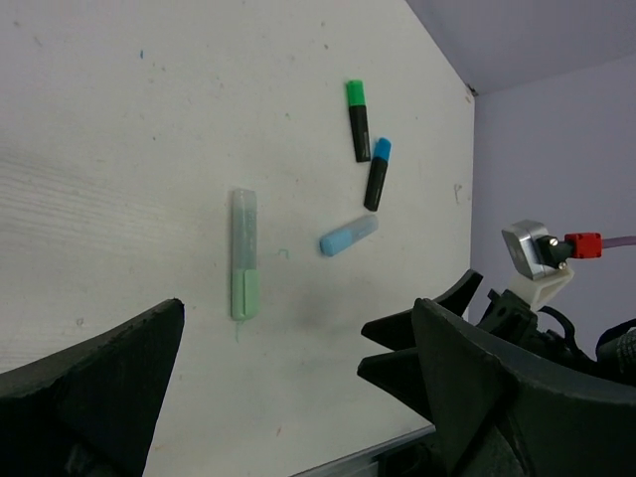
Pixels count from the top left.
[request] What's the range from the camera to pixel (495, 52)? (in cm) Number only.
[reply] 78.2
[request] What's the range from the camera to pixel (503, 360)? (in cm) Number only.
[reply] 8.7
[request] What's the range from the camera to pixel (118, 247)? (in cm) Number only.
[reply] 27.7
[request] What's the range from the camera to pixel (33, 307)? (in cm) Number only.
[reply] 23.6
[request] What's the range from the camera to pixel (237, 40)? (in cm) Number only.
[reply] 36.4
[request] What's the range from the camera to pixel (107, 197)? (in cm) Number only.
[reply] 27.2
